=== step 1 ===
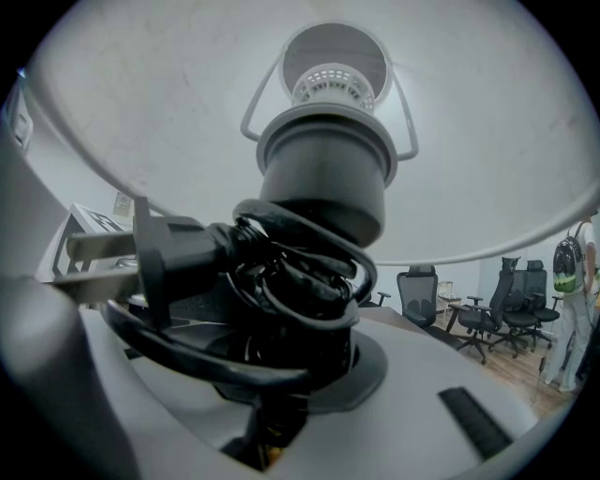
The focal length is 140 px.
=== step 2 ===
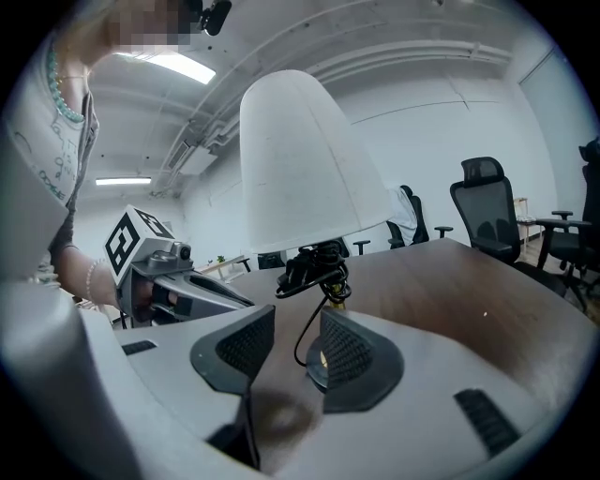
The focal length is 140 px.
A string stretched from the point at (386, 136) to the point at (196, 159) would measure 128 in.
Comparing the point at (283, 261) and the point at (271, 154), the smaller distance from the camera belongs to the point at (271, 154).
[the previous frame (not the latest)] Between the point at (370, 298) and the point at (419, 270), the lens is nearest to the point at (419, 270).
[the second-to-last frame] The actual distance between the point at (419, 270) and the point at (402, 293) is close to 12 in.
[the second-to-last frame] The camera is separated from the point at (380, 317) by 32 in.
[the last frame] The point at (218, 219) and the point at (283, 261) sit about 73 in from each other.
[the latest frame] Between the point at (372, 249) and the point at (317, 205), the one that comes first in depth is the point at (317, 205).
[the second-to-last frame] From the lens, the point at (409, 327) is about 26 in away.
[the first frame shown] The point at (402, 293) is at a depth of 46 in.
